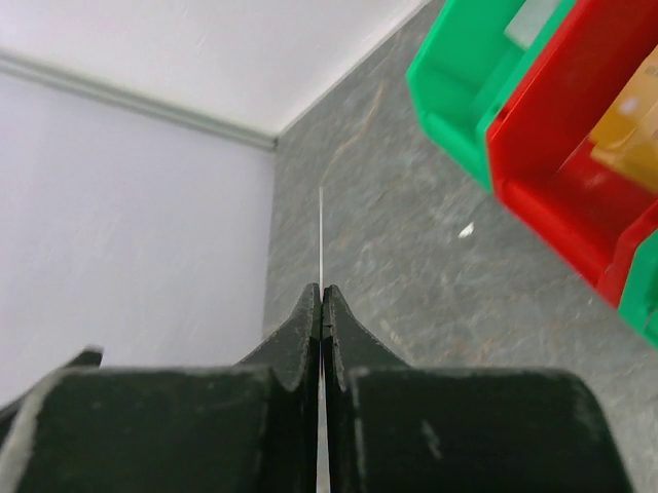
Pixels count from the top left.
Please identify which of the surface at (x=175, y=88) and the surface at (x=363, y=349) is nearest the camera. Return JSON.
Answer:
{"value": "surface at (x=363, y=349)"}
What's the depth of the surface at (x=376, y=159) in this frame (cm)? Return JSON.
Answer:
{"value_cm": 51.3}
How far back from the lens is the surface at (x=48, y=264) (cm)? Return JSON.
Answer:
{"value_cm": 65.1}
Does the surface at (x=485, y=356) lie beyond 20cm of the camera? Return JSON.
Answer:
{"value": true}
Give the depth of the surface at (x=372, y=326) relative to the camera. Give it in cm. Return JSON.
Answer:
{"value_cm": 46.7}
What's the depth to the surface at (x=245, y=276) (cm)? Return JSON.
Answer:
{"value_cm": 82.0}
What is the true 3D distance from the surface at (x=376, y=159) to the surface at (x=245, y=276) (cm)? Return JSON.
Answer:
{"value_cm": 42.0}
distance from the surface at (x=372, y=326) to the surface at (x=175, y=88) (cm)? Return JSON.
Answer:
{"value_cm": 57.3}
